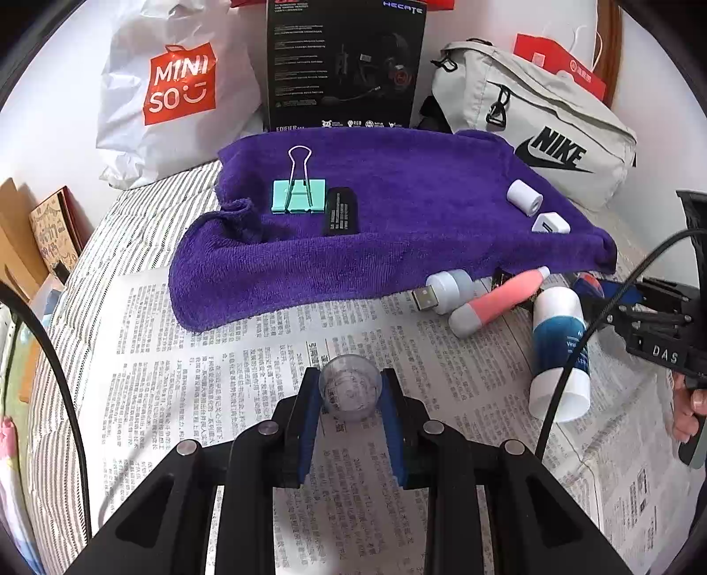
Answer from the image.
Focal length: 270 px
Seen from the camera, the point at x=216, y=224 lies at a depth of 13.5 cm.
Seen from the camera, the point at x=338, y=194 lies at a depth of 19.9 cm.
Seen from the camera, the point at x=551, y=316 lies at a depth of 12.2 cm.
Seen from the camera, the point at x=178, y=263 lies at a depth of 12.6 cm.
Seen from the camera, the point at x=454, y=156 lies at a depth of 28.4 cm.
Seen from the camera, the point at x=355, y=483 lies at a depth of 9.6 cm.
